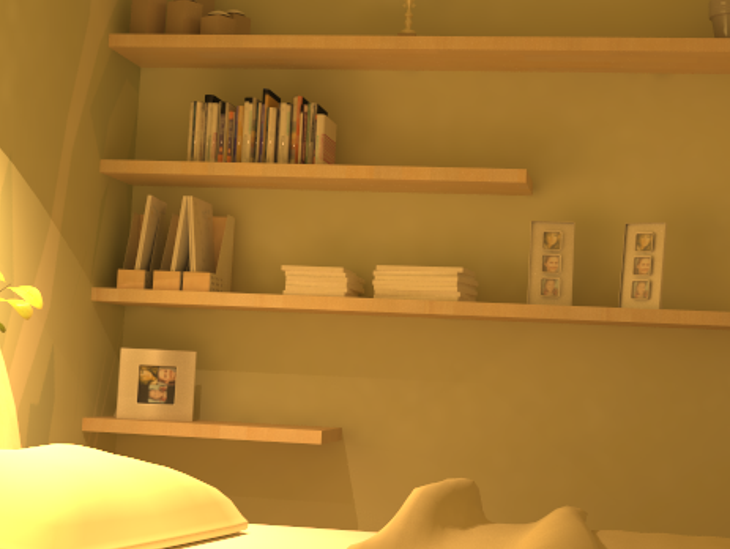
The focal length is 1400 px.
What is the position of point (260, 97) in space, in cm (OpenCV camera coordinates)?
(-34, -59, 461)

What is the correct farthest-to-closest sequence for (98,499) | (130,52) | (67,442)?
(130,52)
(67,442)
(98,499)

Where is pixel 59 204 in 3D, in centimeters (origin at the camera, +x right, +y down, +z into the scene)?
(-89, -20, 408)

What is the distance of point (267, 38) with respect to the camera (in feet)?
14.1

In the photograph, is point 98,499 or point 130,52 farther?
point 130,52

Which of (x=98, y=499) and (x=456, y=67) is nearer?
(x=98, y=499)

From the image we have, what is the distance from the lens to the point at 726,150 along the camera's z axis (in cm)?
432

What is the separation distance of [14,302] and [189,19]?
2185mm

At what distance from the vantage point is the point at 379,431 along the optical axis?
445 cm

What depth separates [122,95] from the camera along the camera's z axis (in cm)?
454

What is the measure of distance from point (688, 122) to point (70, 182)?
1.90m

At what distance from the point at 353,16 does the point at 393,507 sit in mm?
1591

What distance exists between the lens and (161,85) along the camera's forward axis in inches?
184

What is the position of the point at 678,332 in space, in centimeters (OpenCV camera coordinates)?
(97, 18, 430)

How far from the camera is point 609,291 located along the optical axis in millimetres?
4351

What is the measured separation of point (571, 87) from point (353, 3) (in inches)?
30.3

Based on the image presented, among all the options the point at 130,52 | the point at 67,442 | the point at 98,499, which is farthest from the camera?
the point at 130,52

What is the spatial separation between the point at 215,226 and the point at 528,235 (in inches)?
40.0

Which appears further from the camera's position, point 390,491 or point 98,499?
point 390,491

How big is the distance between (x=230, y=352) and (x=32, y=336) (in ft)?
2.63

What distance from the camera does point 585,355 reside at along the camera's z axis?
4.35 metres

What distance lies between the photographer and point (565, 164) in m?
4.41

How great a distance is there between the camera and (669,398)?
169 inches
